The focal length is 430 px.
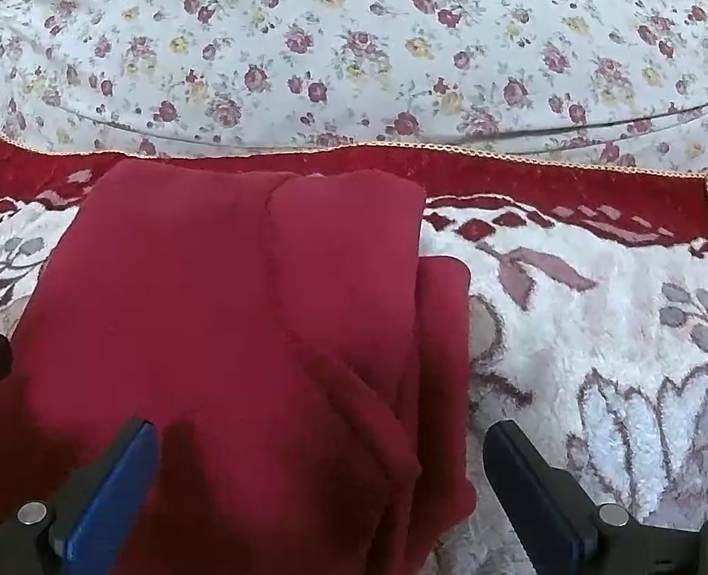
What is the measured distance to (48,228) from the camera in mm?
314

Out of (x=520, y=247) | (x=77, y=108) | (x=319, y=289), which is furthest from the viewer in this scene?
(x=77, y=108)

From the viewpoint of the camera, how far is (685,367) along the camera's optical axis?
191 millimetres

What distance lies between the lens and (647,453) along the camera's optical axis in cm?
15.9

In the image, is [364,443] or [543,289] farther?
[543,289]

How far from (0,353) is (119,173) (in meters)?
0.135

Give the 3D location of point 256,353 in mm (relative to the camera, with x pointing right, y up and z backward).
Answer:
(-30, -21, -131)

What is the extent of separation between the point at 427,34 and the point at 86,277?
369 millimetres

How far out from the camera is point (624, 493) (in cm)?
14.8

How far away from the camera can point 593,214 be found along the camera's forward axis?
0.326 m

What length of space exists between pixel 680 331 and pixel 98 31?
66.0cm

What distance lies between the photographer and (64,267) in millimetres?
168

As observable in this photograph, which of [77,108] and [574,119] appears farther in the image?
[77,108]

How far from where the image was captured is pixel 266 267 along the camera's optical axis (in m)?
0.156

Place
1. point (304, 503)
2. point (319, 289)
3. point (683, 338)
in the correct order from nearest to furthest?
point (304, 503) < point (319, 289) < point (683, 338)

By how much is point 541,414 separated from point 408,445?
0.095 meters

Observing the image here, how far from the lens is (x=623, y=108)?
1.164 ft

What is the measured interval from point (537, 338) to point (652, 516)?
0.361 feet

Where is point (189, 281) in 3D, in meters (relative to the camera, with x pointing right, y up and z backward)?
(-0.062, 0.002, -0.155)

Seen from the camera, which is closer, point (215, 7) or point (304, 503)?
point (304, 503)

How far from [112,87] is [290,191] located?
391mm

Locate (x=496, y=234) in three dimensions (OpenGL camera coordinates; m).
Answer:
(0.099, 0.037, -0.288)

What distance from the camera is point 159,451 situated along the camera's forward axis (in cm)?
11.3
